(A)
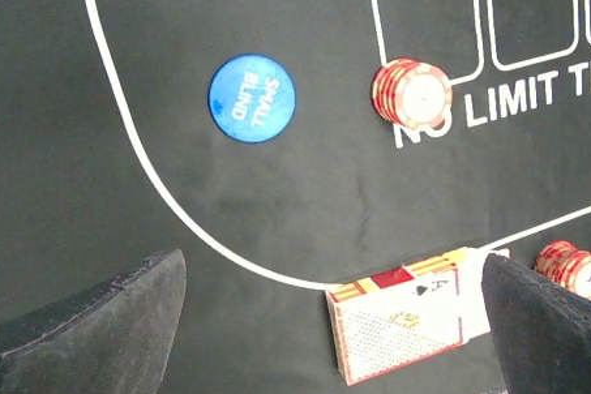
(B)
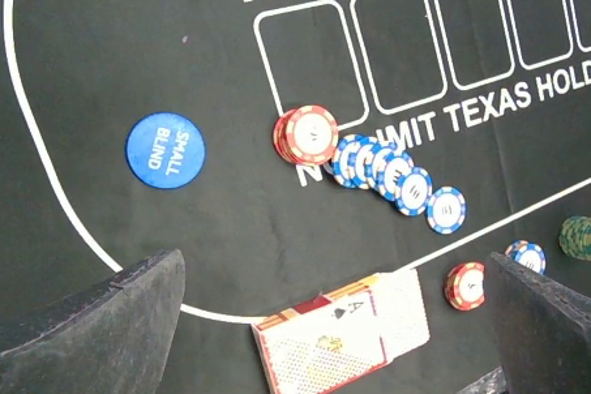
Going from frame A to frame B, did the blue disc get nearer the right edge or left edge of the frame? left edge
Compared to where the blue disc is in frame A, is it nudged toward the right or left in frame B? left
